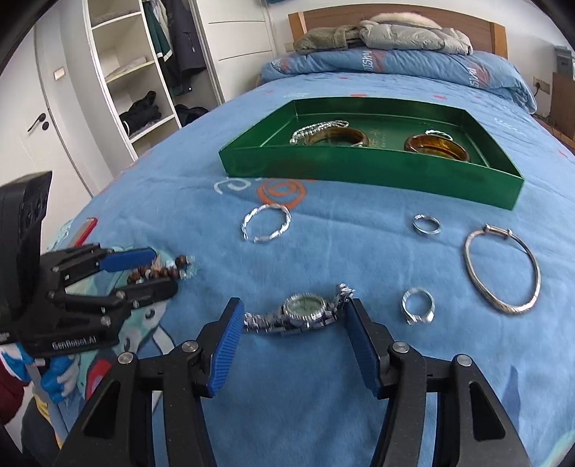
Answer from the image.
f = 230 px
* **distance from camera to the watch at (300, 313) (cm):** 11
* **the green tray at (362, 169) range from camera (cm):** 18
* **distance from the green tray at (362, 169) to the watch at (300, 313) (cm):** 13
* **lens-to-spot at (314, 429) distance (cm):** 7
